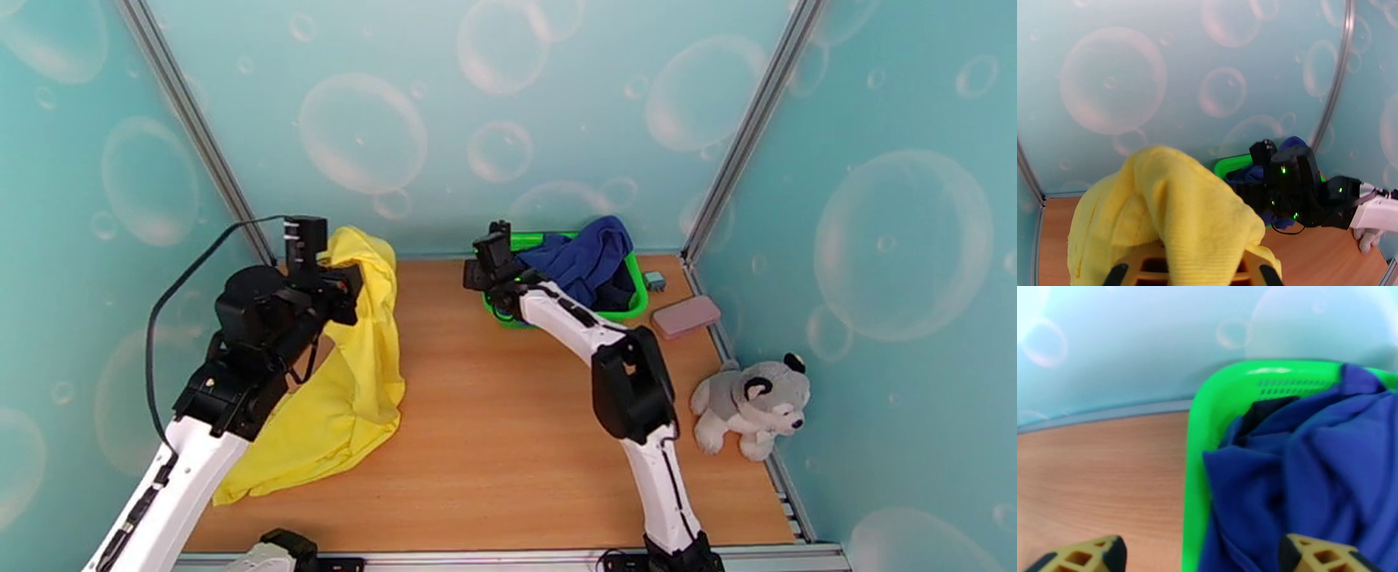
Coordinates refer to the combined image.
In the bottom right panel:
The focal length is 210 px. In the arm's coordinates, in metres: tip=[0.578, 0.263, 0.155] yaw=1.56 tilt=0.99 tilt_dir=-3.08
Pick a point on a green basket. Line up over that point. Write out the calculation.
Green basket: pixel (1197, 462)
Going straight down, the gripper lands at: (1215, 548)
Error right in the image ≈ -0.012 m
Error up in the image ≈ 0.065 m
Image right, in the arm's axes = (cos(yaw), sin(yaw)) = (cos(1.56), sin(1.56)) = (0.011, 1.000)
Image up, in the arm's axes = (-sin(yaw), cos(yaw)) = (-1.000, 0.011)
Move = error right * image right + error up * image up = -0.012 * (0.011, 1.000) + 0.065 * (-1.000, 0.011) = (-0.065, -0.011) m
Goal = tip + move = (0.578, 0.263) + (-0.065, -0.011) = (0.513, 0.252) m
Length of the move = sqrt((-0.065)^2 + (-0.011)^2) = 0.066 m
Lined up before moving (within 0.02 m)? 0.066 >= 0.02, so no
